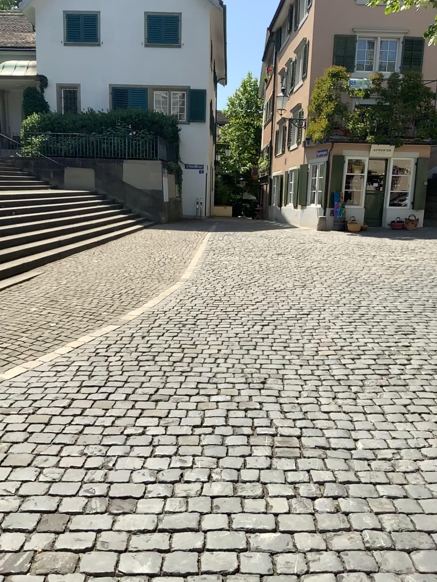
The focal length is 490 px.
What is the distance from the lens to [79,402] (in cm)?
354

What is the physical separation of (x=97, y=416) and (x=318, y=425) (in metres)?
1.51

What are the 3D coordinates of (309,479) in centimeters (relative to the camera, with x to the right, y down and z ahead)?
(50, 105, 267)

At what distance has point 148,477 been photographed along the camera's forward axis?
269cm

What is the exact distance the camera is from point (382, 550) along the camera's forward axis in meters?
2.15

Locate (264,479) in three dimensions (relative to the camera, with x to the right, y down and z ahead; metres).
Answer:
(0.24, 1.05, 2.66)

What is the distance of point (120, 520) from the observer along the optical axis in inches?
92.1

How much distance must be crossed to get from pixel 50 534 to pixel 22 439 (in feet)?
3.27

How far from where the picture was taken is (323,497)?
8.25ft

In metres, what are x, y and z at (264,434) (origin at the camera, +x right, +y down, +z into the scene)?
(0.29, 0.94, 3.15)

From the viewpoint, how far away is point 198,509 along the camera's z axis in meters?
2.42

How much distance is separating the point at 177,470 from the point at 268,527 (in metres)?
0.67

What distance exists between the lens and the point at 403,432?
318 centimetres

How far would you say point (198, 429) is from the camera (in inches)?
126

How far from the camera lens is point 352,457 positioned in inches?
114
